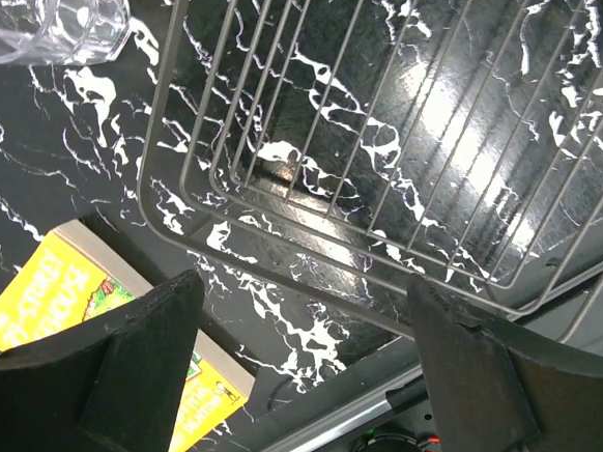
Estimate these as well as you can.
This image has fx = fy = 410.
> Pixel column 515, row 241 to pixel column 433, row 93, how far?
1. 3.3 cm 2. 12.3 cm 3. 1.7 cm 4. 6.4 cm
2. 12.3 cm
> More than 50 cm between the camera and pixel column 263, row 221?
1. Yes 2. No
2. No
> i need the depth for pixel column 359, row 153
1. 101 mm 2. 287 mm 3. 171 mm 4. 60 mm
2. 287 mm
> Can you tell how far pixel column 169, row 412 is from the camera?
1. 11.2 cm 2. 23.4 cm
1. 11.2 cm
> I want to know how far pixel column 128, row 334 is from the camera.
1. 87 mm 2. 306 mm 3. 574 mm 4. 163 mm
1. 87 mm
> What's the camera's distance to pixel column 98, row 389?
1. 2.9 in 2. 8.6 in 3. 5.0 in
1. 2.9 in
